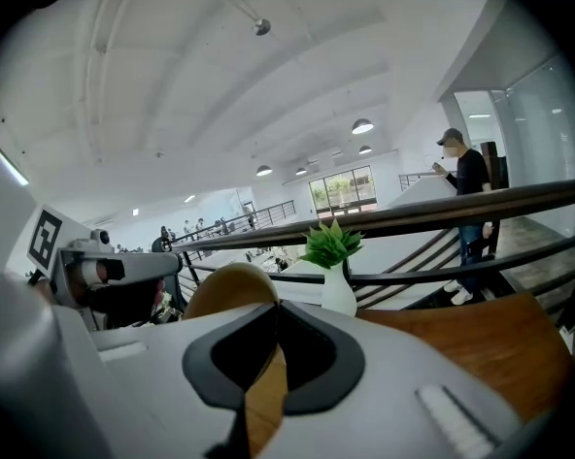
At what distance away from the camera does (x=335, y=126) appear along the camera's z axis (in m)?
4.89

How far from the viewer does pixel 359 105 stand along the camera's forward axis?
11.947 feet

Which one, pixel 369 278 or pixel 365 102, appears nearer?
pixel 369 278

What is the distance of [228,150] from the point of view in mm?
4868

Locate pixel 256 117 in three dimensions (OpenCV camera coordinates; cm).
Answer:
(-83.9, -321.5, 360.3)

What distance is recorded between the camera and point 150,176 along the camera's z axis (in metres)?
3.01

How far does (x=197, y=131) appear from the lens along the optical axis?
10.469ft

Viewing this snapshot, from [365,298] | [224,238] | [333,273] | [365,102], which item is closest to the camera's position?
[333,273]

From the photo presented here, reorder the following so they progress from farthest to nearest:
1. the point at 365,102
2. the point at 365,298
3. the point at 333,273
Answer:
1. the point at 365,102
2. the point at 365,298
3. the point at 333,273

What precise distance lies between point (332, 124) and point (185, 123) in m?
4.83

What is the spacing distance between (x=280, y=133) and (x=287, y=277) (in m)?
5.49

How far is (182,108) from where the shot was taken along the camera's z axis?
7.144 feet

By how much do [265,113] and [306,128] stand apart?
1895mm

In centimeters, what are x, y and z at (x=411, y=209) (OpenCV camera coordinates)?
(36.1, -5.9, 36.3)

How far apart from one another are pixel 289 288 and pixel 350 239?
267.0 centimetres

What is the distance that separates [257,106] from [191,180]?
3003mm

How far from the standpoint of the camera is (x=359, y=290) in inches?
83.66

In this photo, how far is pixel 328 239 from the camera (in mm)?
359

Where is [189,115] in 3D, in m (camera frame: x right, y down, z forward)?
(-2.232, -2.667, 2.519)

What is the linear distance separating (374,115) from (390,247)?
5272mm

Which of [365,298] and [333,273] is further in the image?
[365,298]

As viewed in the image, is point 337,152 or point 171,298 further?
point 337,152

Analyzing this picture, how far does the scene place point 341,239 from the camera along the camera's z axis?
1.245ft
